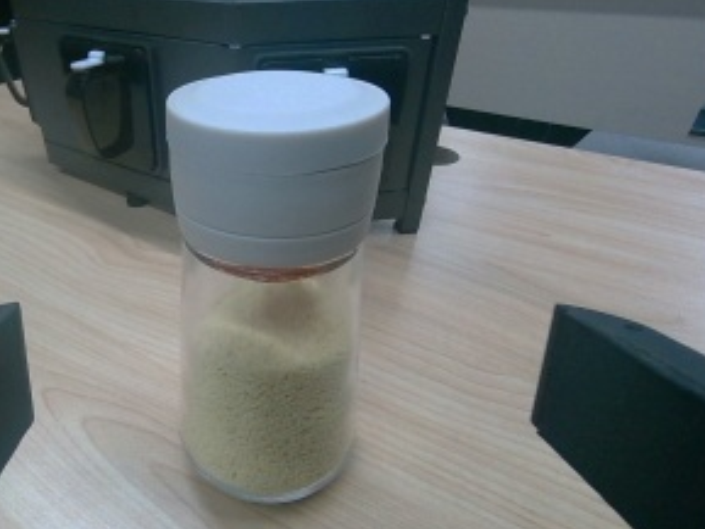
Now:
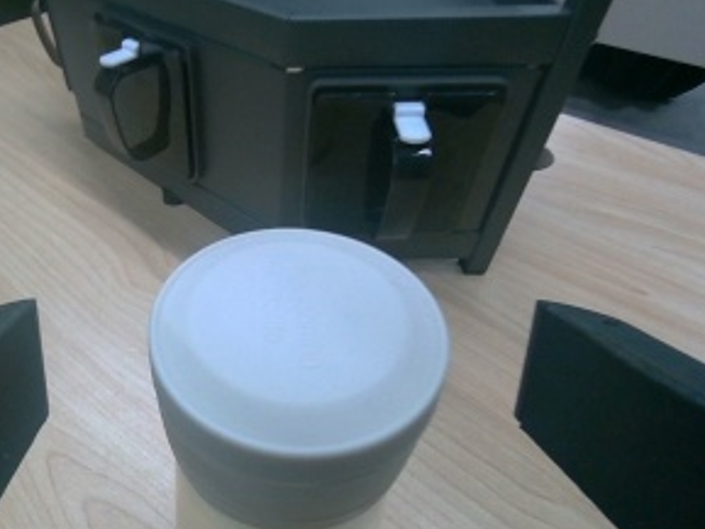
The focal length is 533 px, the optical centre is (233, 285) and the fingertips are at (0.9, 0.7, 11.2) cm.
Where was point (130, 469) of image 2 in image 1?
[125, 393]
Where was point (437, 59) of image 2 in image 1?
[352, 33]
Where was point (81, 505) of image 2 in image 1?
[81, 424]
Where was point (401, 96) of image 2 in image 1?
[327, 63]
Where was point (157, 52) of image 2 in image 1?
[119, 61]
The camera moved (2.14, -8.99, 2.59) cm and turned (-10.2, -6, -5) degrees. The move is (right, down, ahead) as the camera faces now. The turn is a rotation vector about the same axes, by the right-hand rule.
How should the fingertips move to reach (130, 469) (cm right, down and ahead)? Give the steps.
In image 1: (125, 393)
Lens distortion: small
Without the rotation = (125, 393) rotated by (10.2, 6, 5) degrees = (179, 289)
Disparity in y = 289 - 469 = -180 px
Pixels from centre = 289 - 285 = 4 px
Depth = (focal length * move down - pixels from centre * move ahead) / disparity = (533 * (-8.99) - 4 * 2.59) / (-180) = (-4791.67 - 10.36) / (-180) = -4802.03 / (-180) = 26.7 cm
Right of the camera = (x - centre x) * depth / focal length = (130 - 233) * 26.7 / 533 = -5.2 cm
Down from the camera = (y - centre y) * depth / focal length = (469 - 285) * 26.7 / 533 = 9.2 cm
From the fingertips = (right, down, depth) - fingertips = (-5.2, 9.2, 26.7) - (0.9, 0.7, 11.2) = (-6.1, 8.5, 15.5) cm
Is that point where the fingertips would close? no
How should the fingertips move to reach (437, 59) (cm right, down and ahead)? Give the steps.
In image 1: (352, 33)
Lens distortion: small
Without the rotation = (352, 33) rotated by (10.2, 6, 5) degrees = (459, -91)
Disparity in y = -91 - 59 = -150 px
Pixels from centre = -91 - 285 = -376 px
Depth = (focal length * move down - pixels from centre * move ahead) / disparity = (533 * (-8.99) - (-376) * 2.59) / (-150) = (-4791.67 - (-973.84)) / (-150) = -3817.83 / (-150) = 25.5 cm
Right of the camera: about 9.9 cm
Down from the camera: about -10.9 cm
From the fingertips = (right, down, depth) - fingertips = (9.9, -10.9, 25.5) - (0.9, 0.7, 11.2) = (9.0, -11.6, 14.3) cm
Is that point where the fingertips would close? no
